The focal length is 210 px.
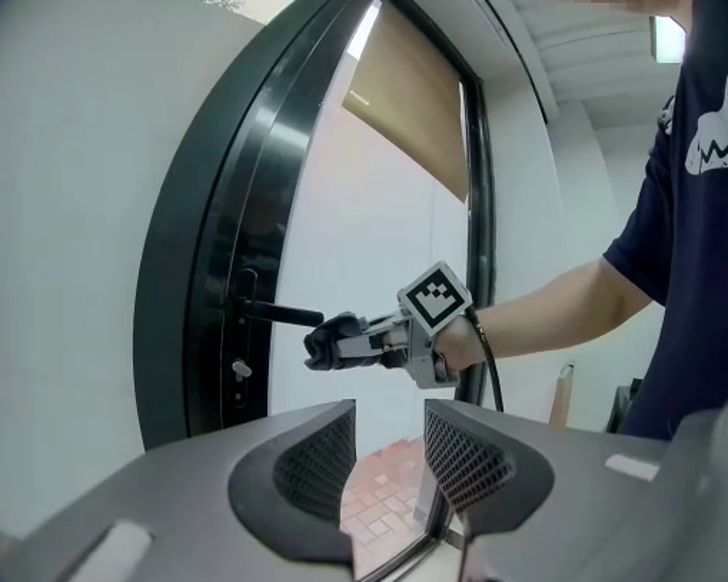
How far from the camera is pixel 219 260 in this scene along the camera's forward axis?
0.867ft

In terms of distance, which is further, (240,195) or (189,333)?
(240,195)

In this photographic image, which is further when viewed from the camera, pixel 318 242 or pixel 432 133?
pixel 432 133

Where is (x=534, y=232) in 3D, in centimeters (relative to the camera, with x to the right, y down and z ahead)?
(68.9, -25.1, 71.7)

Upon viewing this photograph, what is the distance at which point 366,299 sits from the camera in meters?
0.476

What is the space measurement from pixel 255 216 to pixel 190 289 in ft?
0.467

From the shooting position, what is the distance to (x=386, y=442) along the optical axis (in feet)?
1.670

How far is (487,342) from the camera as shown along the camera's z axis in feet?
0.785

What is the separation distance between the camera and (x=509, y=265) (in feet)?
2.561

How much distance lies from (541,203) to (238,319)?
1.083 m

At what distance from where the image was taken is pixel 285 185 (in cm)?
34.5

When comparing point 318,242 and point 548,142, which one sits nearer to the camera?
point 318,242

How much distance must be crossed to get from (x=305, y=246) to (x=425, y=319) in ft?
0.849

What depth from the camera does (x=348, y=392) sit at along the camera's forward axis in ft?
1.455

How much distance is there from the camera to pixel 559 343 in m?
0.217

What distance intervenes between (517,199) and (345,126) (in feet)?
2.586

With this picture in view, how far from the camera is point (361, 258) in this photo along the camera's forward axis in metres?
0.468

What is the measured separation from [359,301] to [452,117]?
33.96 inches

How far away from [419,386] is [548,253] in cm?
80.6

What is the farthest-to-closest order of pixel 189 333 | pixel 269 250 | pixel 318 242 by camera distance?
pixel 318 242 > pixel 269 250 > pixel 189 333

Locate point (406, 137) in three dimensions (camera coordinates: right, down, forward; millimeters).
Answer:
(114, -443, 544)

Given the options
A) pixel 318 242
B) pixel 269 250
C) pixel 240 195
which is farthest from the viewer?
pixel 318 242

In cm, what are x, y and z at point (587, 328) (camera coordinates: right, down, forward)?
(29.0, 4.6, 19.5)
